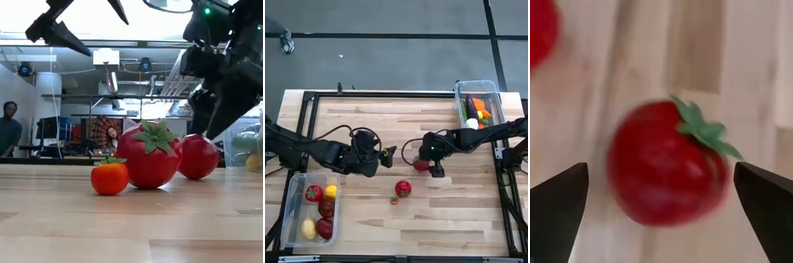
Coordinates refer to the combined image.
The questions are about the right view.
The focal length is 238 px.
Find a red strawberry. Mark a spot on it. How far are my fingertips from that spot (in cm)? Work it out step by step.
Where the fingertips would meet: pixel (666, 172), depth ≈ 10.9 cm
Red strawberry: pixel (666, 173), depth ≈ 10.8 cm
Ahead = object depth - fingertip depth = 10.8 - 10.9 = -0.1 cm
Right of the fingertips ≈ 0.0 cm
Down from the fingertips ≈ 0.0 cm
Straight-line distance = sqrt(ahead^2 + right^2 + down^2) = sqrt((-0.1)^2 + 0.0^2 + 0.0^2) = 0.1 cm
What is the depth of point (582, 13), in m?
0.194
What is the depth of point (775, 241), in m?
0.079
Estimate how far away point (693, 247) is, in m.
0.165
